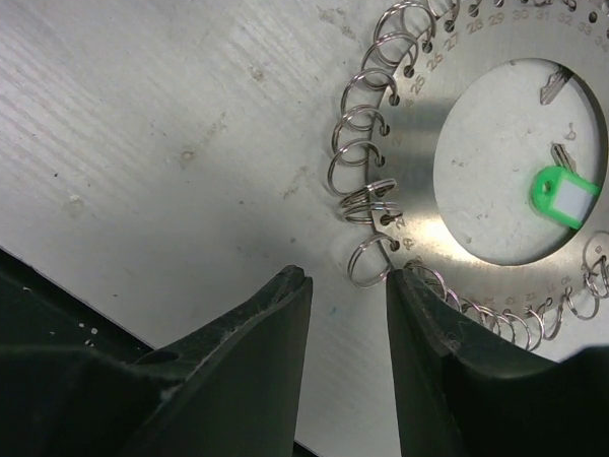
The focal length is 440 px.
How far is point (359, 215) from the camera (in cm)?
17.0
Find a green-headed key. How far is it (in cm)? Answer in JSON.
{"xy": [564, 194], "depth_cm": 19.4}
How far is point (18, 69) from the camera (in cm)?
12.5
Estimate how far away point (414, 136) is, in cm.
16.7
